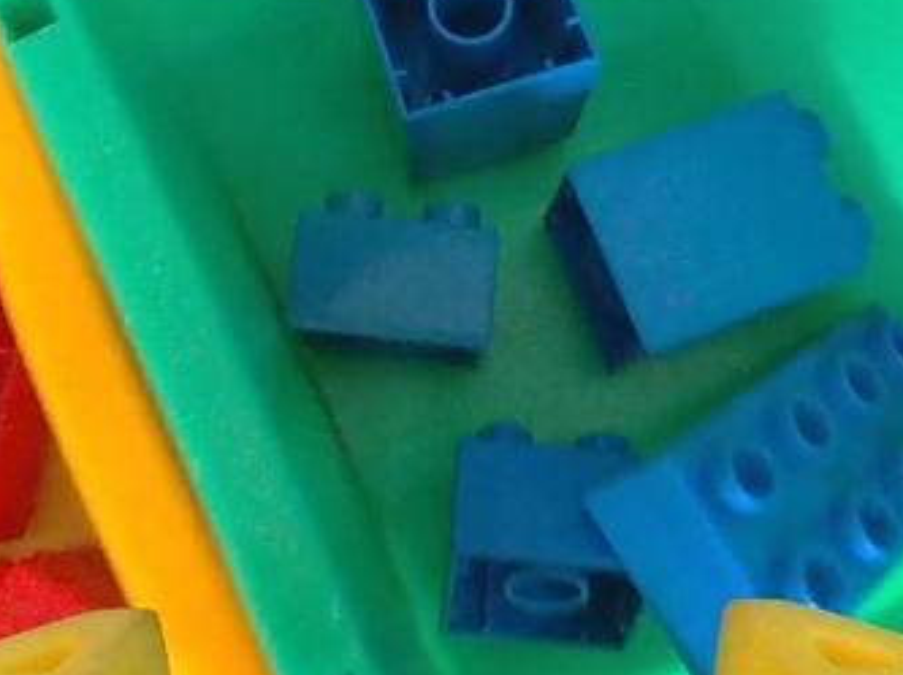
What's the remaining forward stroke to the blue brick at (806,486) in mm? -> It's 51 millimeters.
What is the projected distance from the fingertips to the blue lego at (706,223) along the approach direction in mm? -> Close to 82 millimeters.
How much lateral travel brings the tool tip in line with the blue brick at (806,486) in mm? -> 51 millimeters right, roughly.
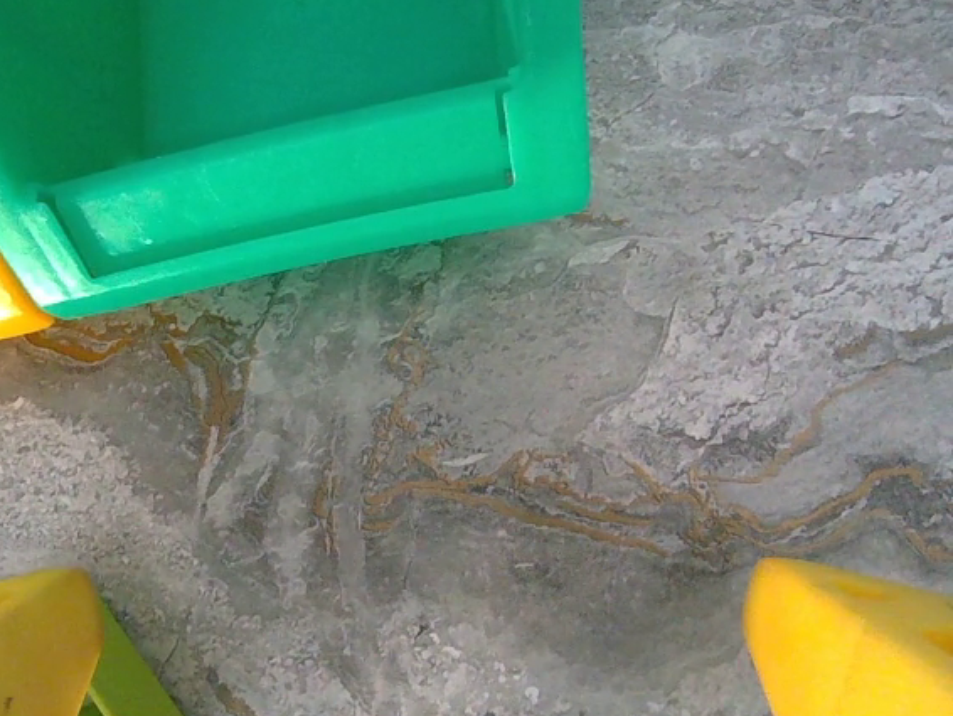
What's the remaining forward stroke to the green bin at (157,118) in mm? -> It's 126 millimeters.
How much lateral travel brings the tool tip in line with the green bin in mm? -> 74 millimeters left, roughly.
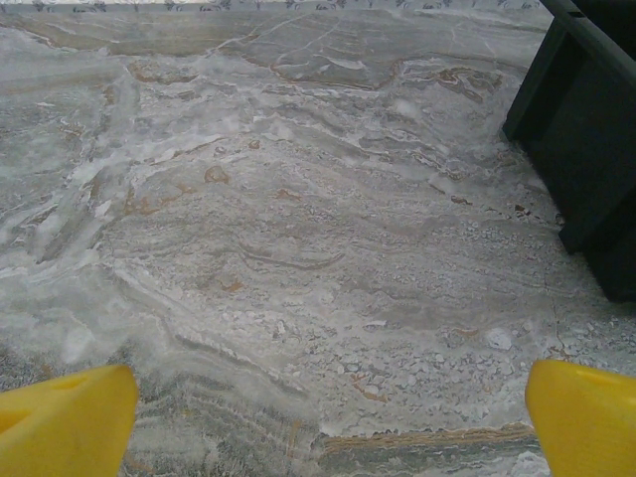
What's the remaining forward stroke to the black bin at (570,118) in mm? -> It's 150 millimeters.
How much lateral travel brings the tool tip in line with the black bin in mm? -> 132 millimeters right, roughly.
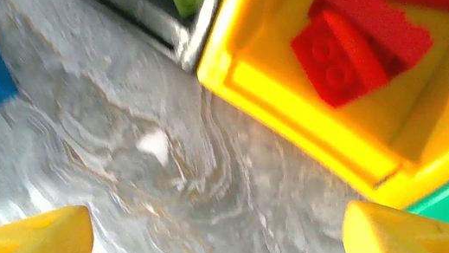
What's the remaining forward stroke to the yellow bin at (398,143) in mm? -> It's 84 millimeters.
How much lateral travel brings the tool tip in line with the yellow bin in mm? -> 100 millimeters right, roughly.
